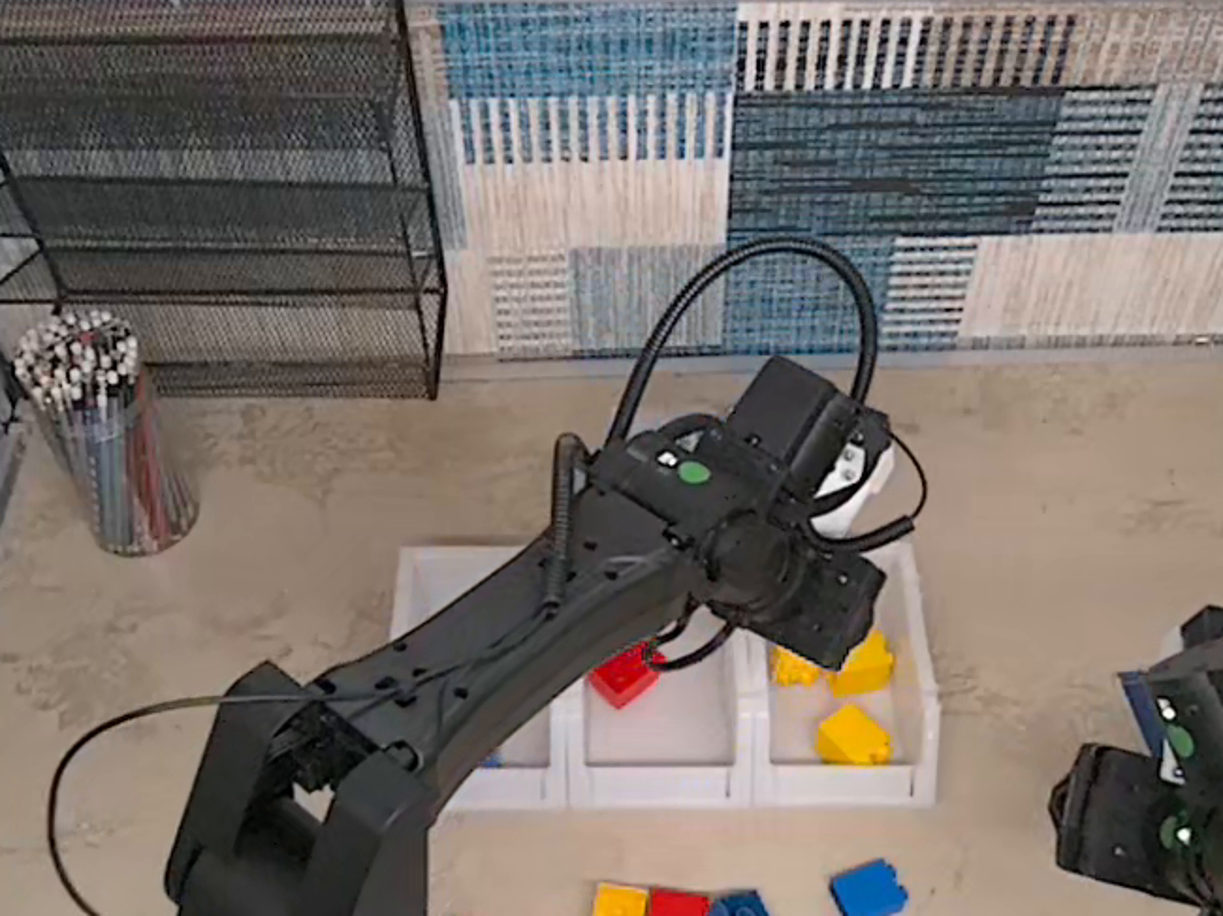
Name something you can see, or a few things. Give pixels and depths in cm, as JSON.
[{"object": "pencil cup with pencils", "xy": [89, 380], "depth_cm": 97.7}, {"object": "black wire shelf rack", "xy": [221, 170], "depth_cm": 111.2}, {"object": "blue lego", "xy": [868, 894], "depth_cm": 91.8}]
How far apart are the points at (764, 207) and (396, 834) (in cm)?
75.1
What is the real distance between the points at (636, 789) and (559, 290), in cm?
46.1
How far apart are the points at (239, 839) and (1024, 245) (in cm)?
85.8
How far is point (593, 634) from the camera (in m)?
0.622
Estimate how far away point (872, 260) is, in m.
1.195
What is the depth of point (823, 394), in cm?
72.1
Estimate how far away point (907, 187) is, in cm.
114.2
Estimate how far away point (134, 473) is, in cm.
104.7
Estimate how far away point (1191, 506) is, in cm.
113.4
